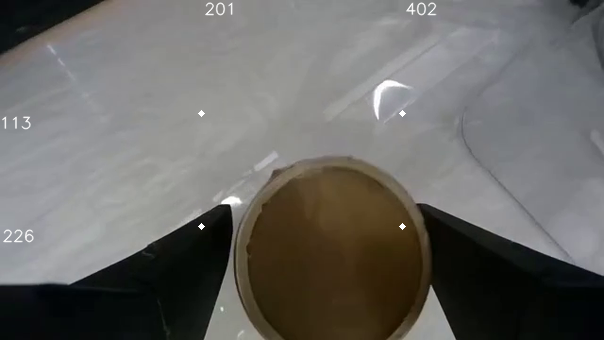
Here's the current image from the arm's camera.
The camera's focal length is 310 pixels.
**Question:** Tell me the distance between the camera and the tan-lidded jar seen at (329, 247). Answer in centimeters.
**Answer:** 8.6

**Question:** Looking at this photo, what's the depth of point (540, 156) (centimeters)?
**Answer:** 24.5

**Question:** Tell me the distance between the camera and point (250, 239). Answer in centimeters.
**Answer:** 8.2

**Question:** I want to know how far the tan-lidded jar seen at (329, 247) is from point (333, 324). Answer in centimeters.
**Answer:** 2.0

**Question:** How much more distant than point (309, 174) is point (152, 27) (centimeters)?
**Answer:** 12.1

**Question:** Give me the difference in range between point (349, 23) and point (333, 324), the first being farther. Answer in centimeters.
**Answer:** 15.5

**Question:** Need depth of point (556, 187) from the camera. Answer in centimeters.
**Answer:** 24.2

